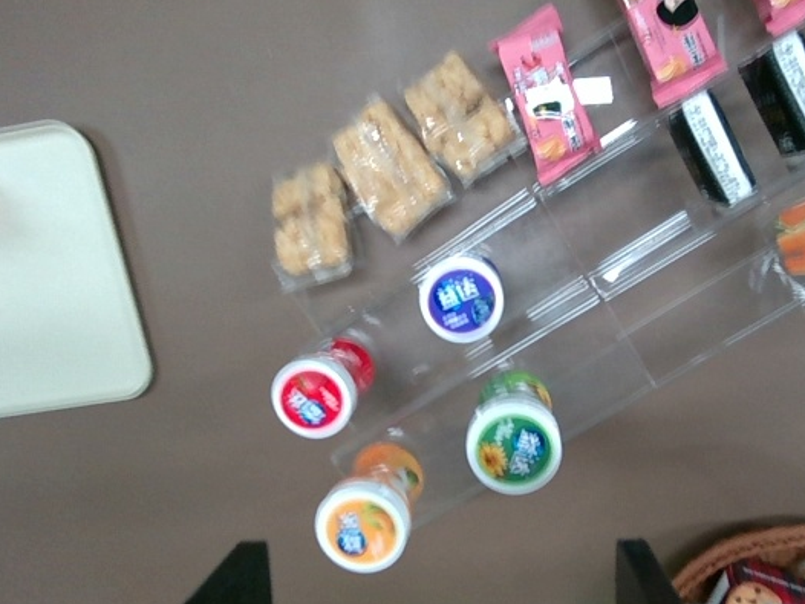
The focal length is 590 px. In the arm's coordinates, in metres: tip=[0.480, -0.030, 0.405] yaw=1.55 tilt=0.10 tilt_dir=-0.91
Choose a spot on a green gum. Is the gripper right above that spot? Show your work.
Green gum: pixel (513, 439)
Spot straight below the gripper: (512, 316)
Error right in the image ~ 0.009 m
Error up in the image ~ -0.038 m
Image right, in the arm's axes = (cos(yaw), sin(yaw)) = (cos(1.55), sin(1.55)) = (0.021, 1.000)
Image up, in the arm's axes = (-sin(yaw), cos(yaw)) = (-1.000, 0.021)
Move = error right * image right + error up * image up = 0.009 * (0.021, 1.000) + (-0.038) * (-1.000, 0.021) = (0.038, 0.008) m
Goal = tip + move = (0.480, -0.030) + (0.038, 0.008) = (0.518, -0.022) m
Distance to move = sqrt(0.038**2 + 0.008**2) = 0.039 m
Lined up (within 0.02 m)? 0.039 >= 0.02, so no
